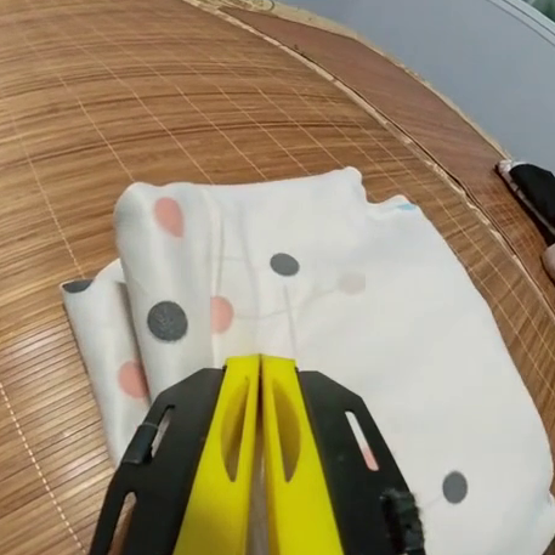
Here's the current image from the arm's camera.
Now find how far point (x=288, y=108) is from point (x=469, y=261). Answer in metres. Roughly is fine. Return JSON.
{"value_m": 0.39}
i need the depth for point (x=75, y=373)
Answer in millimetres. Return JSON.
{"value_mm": 198}
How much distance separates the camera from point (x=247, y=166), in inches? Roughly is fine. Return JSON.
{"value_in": 16}
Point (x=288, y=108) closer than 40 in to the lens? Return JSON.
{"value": true}
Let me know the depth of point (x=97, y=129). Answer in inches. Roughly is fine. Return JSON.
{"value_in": 14}
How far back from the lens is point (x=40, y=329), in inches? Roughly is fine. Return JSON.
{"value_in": 8}
